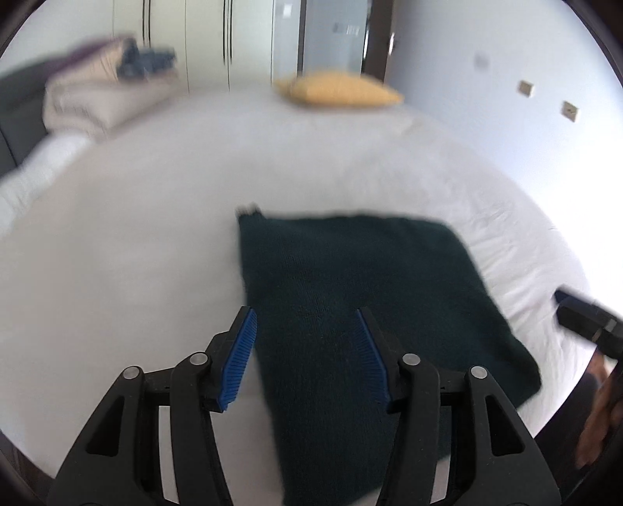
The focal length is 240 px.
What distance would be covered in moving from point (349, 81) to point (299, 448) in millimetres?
852

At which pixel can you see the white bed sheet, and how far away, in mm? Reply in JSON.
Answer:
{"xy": [136, 234], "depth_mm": 240}

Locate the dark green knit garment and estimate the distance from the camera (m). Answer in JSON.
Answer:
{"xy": [351, 296], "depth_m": 0.185}

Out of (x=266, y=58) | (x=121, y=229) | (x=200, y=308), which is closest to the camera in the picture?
(x=200, y=308)

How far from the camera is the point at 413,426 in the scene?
45mm

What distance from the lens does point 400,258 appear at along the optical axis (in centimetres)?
21.5

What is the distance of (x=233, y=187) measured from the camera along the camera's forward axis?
0.307m

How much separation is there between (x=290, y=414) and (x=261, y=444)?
31 mm

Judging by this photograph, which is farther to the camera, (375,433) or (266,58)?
(266,58)

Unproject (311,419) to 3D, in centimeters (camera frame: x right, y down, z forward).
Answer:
(0.4, 10.3, 12.3)

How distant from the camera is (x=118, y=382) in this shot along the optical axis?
5.3 cm

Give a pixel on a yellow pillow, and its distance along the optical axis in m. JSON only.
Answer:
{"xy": [339, 92], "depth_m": 0.620}

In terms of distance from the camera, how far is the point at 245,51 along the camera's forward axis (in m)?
1.547

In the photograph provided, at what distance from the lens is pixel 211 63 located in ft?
4.649

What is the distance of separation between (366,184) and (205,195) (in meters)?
0.220

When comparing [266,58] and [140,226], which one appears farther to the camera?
[266,58]

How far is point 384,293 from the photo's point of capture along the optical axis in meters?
0.188

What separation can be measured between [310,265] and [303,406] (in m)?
0.115

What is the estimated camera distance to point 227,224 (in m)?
0.258

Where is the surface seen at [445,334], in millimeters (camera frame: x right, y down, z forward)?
(110, 64, 161)
